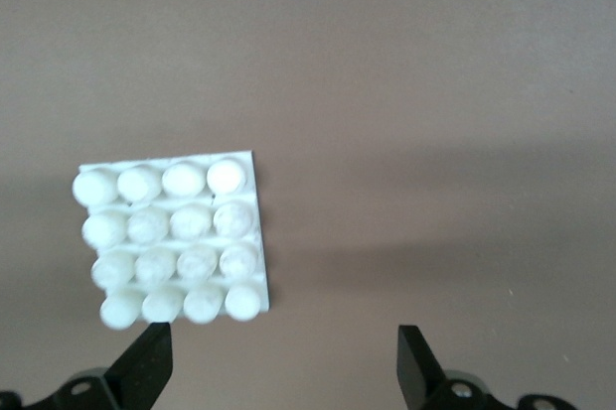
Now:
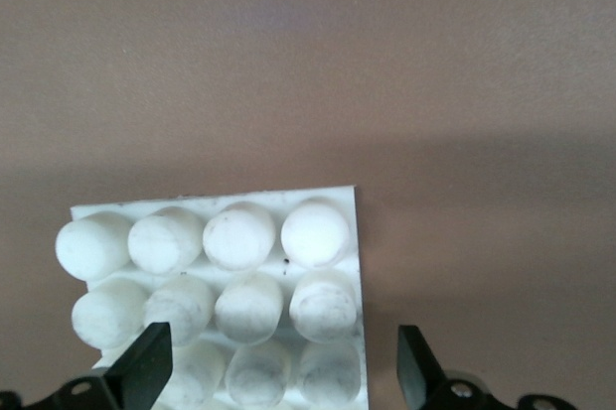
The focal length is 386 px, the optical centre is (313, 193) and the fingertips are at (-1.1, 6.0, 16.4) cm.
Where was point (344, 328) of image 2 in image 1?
[244, 229]
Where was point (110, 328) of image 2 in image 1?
[106, 236]
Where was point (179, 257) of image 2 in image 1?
[148, 191]
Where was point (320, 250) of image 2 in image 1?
[228, 185]
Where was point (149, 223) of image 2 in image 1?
[130, 172]
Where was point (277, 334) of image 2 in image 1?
[206, 236]
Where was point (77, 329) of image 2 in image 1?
[85, 237]
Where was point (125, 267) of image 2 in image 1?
[115, 201]
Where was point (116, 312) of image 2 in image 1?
[110, 226]
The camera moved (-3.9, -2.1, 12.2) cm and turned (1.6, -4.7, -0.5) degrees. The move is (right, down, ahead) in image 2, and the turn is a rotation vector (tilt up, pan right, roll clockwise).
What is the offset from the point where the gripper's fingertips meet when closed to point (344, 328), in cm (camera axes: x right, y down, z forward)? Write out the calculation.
In image 1: (244, 229)
Lens distortion: small
With the camera's turn undone = (244, 229) rotated by (-1.6, 4.7, 0.5) degrees = (276, 239)
Shift in y = 239 - 328 = -89 px
Pixels from centre = 239 - 193 = 46 px
Depth = (focal length × move down - pixels from centre × move ahead) / shift = (386 × (-2.1) - 46 × 12.2) / (-89) = (-810.6 - 561.2) / (-89) = -1371.8 / (-89) = 15.4 cm
Right of the camera = (x - centre x) × depth / focal length = (344 - 313) × 15.4 / 386 = 1.2 cm
Down from the camera = (y - centre y) × depth / focal length = (328 - 193) × 15.4 / 386 = 5.4 cm
From the fingertips = (right, down, depth) - fingertips = (1.2, 5.4, 15.4) - (-1.1, 6.0, 16.4) = (2.3, -0.6, -1.0) cm
Would the fingertips close on that exact spot? maybe
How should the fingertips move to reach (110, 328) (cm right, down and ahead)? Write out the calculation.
In image 1: (106, 236)
Lens distortion: small
With the camera's turn undone = (106, 236) rotated by (-1.6, 4.7, 0.5) degrees = (144, 243)
Shift in y = 243 - 328 = -85 px
Pixels from centre = 243 - 193 = 50 px
Depth = (focal length × move down - pixels from centre × move ahead) / shift = (386 × (-2.1) - 50 × 12.2) / (-85) = (-810.6 - 610) / (-85) = -1420.6 / (-85) = 16.7 cm
Right of the camera = (x - centre x) × depth / focal length = (110 - 313) × 16.7 / 386 = -8.8 cm
Down from the camera = (y - centre y) × depth / focal length = (328 - 193) × 16.7 / 386 = 5.8 cm
From the fingertips = (right, down, depth) - fingertips = (-8.8, 5.8, 16.7) - (-1.1, 6.0, 16.4) = (-7.7, -0.2, 0.3) cm
Would the fingertips close on that exact spot? no
